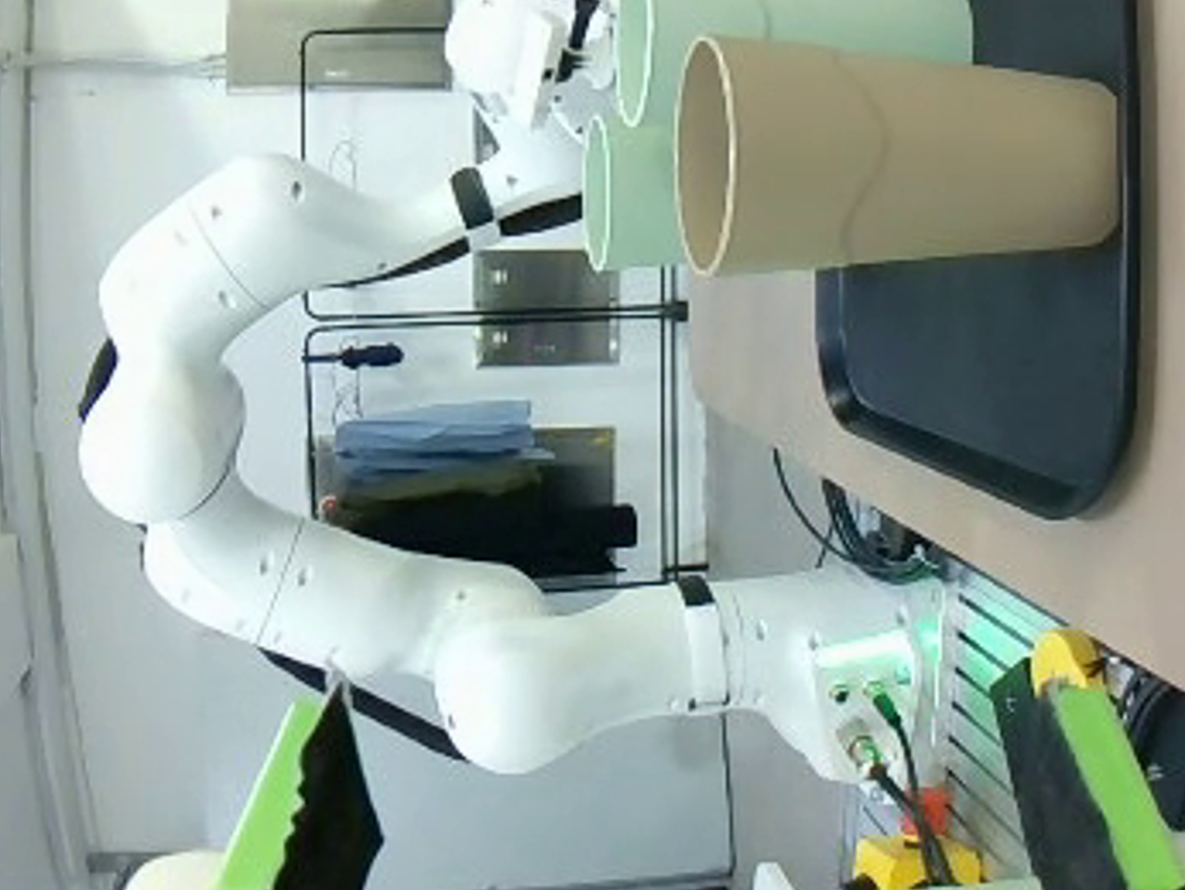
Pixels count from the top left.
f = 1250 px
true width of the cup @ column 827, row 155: 7.0 cm
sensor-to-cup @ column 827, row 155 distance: 40.3 cm
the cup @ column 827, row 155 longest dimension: 16.8 cm
